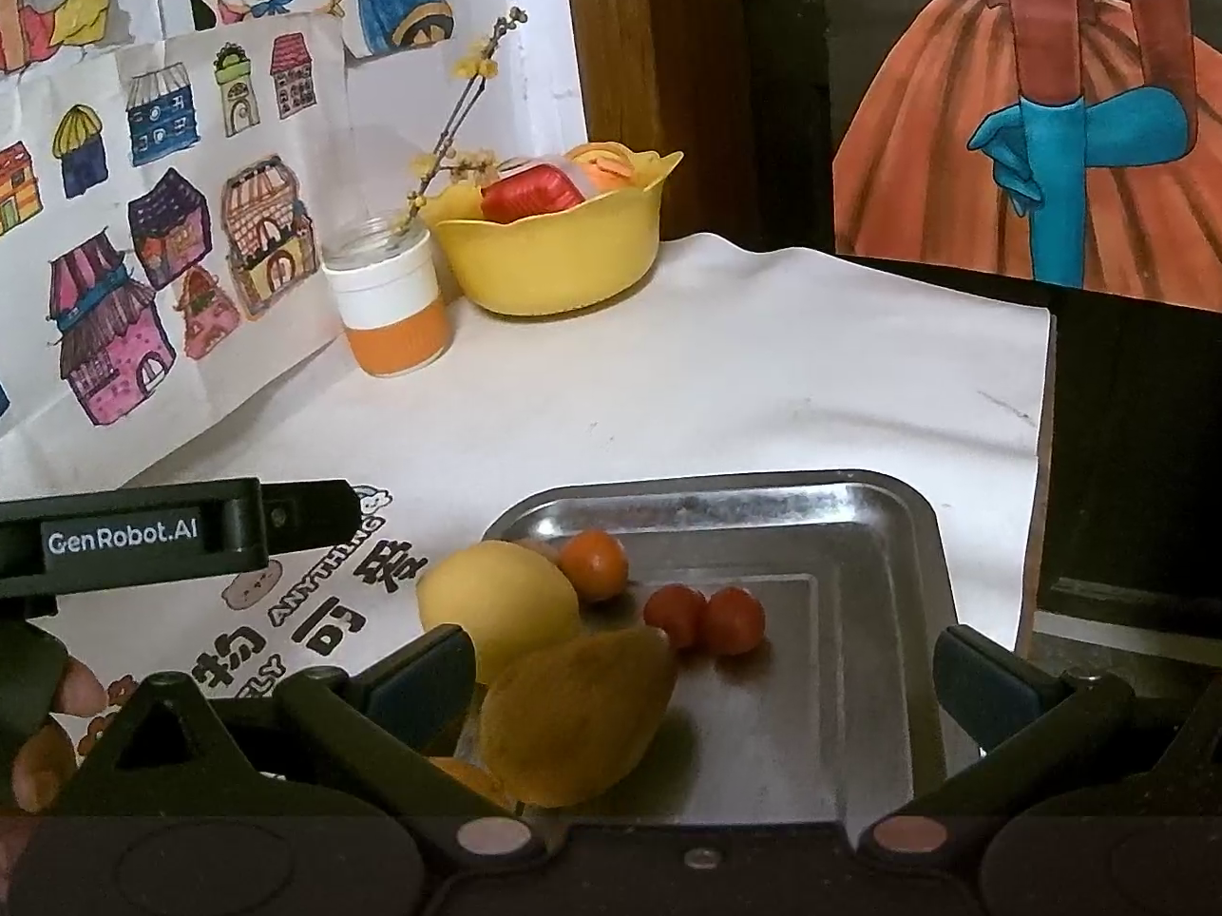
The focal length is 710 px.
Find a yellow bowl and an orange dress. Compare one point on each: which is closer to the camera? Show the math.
Yellow bowl: pixel (577, 257), depth ≈ 49.4 cm
Orange dress: pixel (1215, 227), depth ≈ 62.0 cm
Depths: 49.4 < 62.0
Closer to the camera: yellow bowl
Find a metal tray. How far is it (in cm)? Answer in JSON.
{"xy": [825, 725], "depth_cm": 23.6}
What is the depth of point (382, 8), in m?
0.443
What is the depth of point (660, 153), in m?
0.621
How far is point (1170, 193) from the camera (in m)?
0.624
